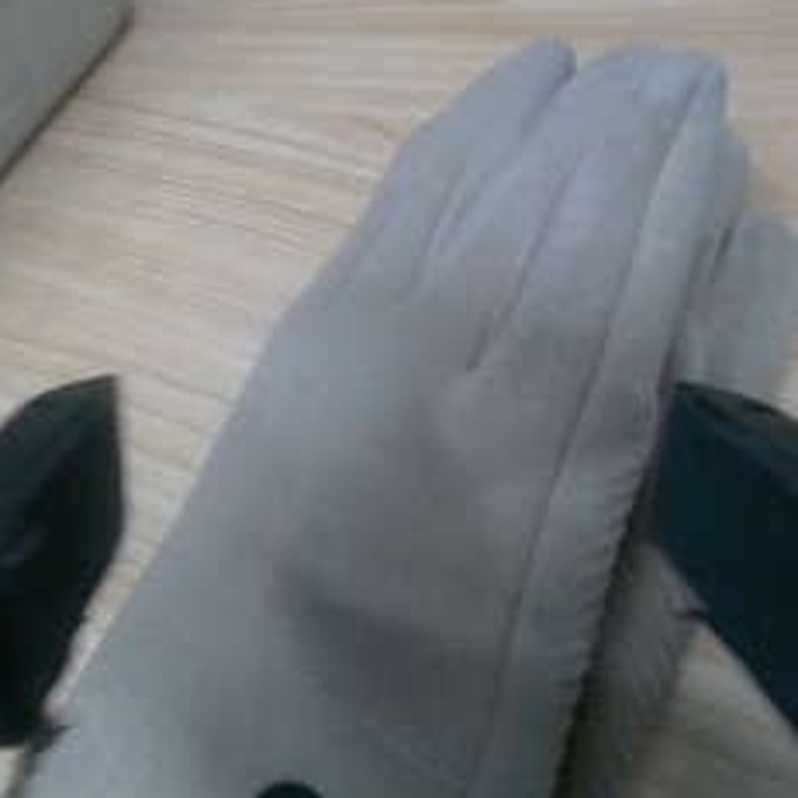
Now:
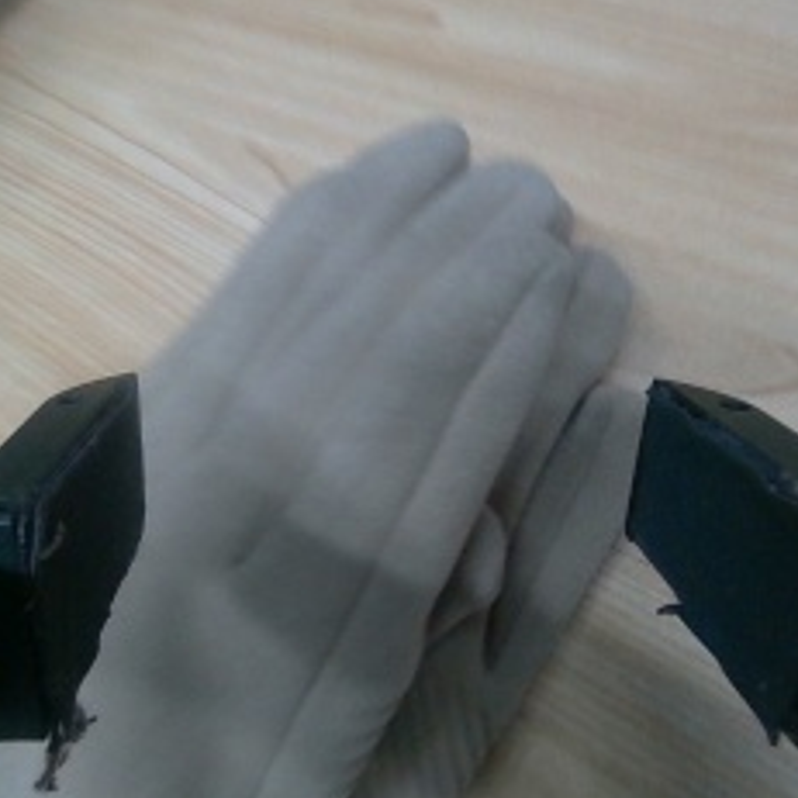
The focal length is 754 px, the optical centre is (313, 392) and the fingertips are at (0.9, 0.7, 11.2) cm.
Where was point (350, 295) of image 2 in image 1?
[478, 204]
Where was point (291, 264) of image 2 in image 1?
[413, 195]
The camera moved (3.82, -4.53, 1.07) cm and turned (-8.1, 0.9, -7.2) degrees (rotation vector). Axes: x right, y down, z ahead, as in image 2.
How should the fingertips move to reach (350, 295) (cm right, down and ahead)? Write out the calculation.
Same point in image 1: (478, 204)
Lens distortion: small
With the camera's turn undone = (478, 204) rotated by (8.1, -0.9, 7.2) degrees = (503, 110)
Disparity in y = 110 - 295 = -185 px
Pixels from centre = 110 - 392 = -282 px
Depth = (focal length × move down - pixels from centre × move ahead) / disparity = (754 × (-4.53) - (-282) × 1.07) / (-185) = (-3415.62 - (-301.74)) / (-185) = -3113.88 / (-185) = 16.8 cm
Right of the camera = (x - centre x) × depth / focal length = (350 - 313) × 16.8 / 754 = 0.8 cm
Down from the camera = (y - centre y) × depth / focal length = (295 - 392) × 16.8 / 754 = -2.2 cm
Offset = (right, down, depth) - fingertips = (0.8, -2.2, 16.8) - (0.9, 0.7, 11.2) = (-0.1, -2.9, 5.6) cm
Would closing now pinch that exact spot? no
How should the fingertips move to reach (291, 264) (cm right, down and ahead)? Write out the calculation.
Same point in image 1: (413, 195)
Lens distortion: small
With the camera's turn undone = (413, 195) rotated by (8.1, -0.9, 7.2) degrees = (437, 91)
Disparity in y = 91 - 264 = -173 px
Pixels from centre = 91 - 392 = -301 px
Depth = (focal length × move down - pixels from centre × move ahead) / disparity = (754 × (-4.53) - (-301) × 1.07) / (-173) = (-3415.62 - (-322.07)) / (-173) = -3093.55 / (-173) = 17.9 cm
Right of the camera = (x - centre x) × depth / focal length = (291 - 313) × 17.9 / 754 = -0.5 cm
Down from the camera = (y - centre y) × depth / focal length = (264 - 392) × 17.9 / 754 = -3.0 cm
Offset = (right, down, depth) - fingertips = (-0.5, -3.0, 17.9) - (0.9, 0.7, 11.2) = (-1.4, -3.7, 6.7) cm
Would closing now pinch that exact spot? no
